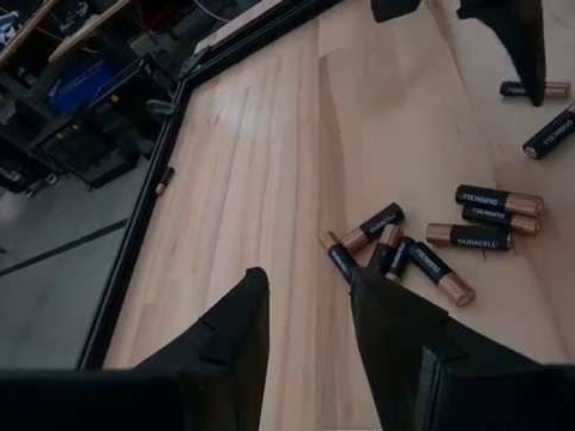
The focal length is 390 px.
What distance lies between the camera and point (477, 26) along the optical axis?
0.369 meters

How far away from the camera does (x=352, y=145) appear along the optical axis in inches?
14.56

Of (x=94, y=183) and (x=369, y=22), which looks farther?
(x=94, y=183)

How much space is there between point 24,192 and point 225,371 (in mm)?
4582

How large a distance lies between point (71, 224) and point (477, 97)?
306.9 cm

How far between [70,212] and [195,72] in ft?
9.166

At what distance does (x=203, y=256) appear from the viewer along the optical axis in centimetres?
39.8

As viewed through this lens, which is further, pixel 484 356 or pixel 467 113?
pixel 467 113

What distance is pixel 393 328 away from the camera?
0.075 metres

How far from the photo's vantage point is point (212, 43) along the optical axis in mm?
709

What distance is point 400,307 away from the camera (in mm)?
79

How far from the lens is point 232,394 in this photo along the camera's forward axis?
59 millimetres

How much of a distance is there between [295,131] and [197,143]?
181 mm

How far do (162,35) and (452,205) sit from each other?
379.4 cm

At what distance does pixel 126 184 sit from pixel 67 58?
4.209ft

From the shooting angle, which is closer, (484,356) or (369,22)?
(484,356)

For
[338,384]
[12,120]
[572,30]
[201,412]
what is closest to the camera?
[201,412]

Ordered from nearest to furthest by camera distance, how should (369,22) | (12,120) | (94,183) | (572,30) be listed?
(572,30), (369,22), (94,183), (12,120)

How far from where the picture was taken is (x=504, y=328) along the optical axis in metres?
0.219

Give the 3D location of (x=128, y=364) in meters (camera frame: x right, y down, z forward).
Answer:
(-0.155, 0.145, 0.367)

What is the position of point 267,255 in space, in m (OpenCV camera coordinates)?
(-0.018, 0.036, 0.349)

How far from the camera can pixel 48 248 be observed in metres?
2.814

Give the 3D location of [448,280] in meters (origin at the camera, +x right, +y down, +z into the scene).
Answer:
(0.097, 0.039, 0.238)
